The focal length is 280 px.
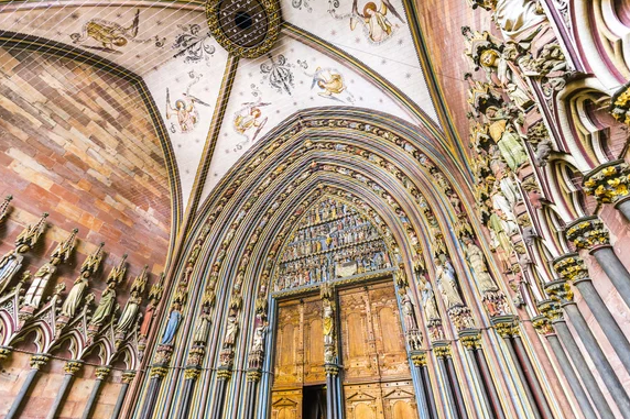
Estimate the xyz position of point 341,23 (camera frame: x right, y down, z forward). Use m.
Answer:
(0.59, -4.05, 6.07)

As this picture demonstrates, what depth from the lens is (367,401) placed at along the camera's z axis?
511cm

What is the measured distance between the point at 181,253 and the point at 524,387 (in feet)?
24.5

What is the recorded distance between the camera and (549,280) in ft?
7.97

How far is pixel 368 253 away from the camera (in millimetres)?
6613

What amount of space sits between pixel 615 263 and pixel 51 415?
727 centimetres

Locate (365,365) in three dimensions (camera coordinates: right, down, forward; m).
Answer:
(0.99, 3.09, 5.47)

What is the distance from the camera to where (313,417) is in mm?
5981

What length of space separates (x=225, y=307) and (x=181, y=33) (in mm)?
6520

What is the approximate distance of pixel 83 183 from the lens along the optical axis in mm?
6164

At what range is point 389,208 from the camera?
21.2ft

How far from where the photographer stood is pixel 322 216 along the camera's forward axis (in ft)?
25.9

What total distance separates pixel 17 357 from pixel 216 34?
710 centimetres

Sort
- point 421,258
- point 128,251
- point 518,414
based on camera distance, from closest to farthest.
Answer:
point 518,414, point 421,258, point 128,251

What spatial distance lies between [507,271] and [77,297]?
7.23 metres

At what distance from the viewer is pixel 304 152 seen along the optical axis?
26.3ft

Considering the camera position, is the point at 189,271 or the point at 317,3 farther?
the point at 189,271

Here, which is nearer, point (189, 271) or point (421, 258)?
point (421, 258)

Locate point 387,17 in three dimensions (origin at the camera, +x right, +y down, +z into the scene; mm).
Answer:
(1451, -3868, 5587)

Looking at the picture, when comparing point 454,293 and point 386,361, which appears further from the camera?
point 386,361

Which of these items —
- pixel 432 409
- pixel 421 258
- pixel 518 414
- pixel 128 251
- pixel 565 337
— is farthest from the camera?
pixel 128 251

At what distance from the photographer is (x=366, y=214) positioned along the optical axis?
23.1 feet

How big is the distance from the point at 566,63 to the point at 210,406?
700 cm
